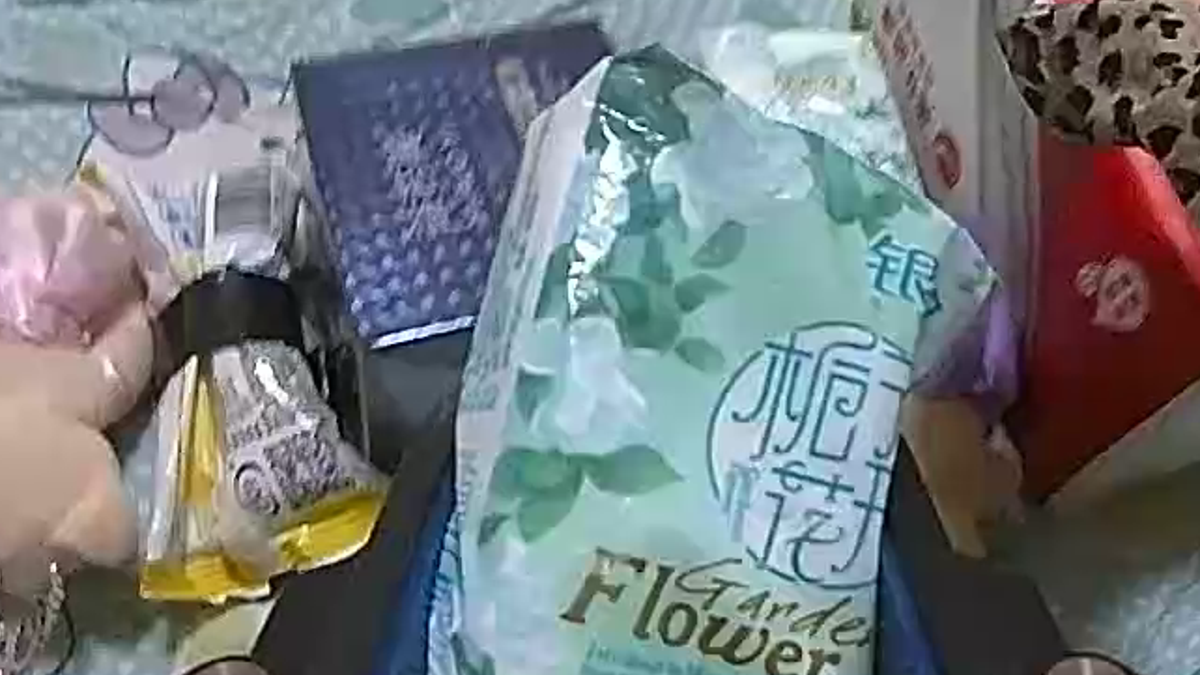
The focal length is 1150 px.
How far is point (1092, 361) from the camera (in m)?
0.253
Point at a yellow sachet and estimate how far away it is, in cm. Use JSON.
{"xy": [257, 459], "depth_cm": 22.2}
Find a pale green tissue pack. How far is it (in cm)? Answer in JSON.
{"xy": [677, 459], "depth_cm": 9.9}
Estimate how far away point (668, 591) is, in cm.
9.4
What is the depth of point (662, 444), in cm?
9.9
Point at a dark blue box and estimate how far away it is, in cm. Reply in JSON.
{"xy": [434, 159], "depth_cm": 23.0}
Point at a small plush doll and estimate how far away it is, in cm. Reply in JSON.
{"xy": [23, 384], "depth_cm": 21.1}
